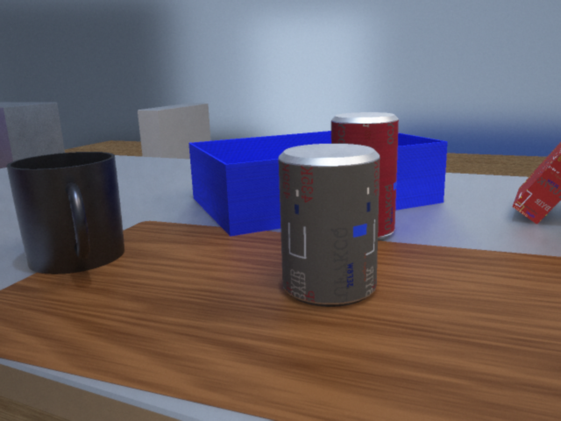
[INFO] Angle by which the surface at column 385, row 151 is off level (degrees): 90
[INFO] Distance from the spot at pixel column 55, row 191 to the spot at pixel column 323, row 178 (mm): 234
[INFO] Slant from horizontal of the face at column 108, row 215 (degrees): 89
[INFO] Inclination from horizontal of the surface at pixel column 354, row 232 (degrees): 90
